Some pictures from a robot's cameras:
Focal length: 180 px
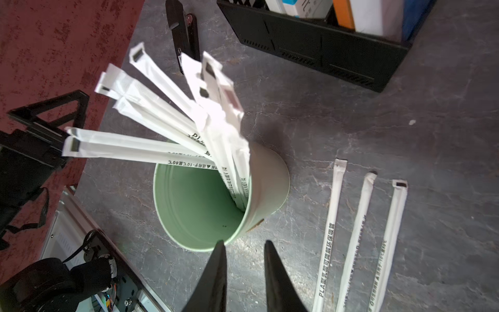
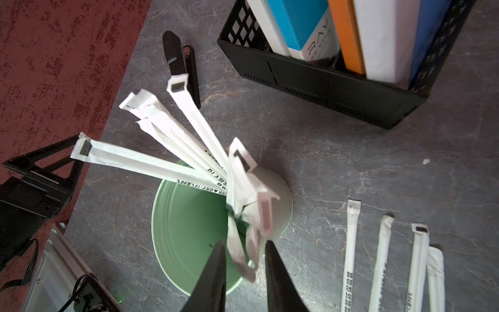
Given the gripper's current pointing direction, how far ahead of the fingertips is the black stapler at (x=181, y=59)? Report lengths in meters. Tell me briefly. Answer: The black stapler at (x=181, y=59) is 0.322 m ahead.
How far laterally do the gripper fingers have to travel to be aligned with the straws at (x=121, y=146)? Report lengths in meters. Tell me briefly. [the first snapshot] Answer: Estimate: 0.104 m left.
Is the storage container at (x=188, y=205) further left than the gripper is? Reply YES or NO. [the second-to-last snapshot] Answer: YES.
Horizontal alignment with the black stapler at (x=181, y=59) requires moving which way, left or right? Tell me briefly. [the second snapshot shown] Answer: Left!
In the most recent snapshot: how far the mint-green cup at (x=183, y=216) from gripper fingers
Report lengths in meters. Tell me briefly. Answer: About 0.115 m straight-line.
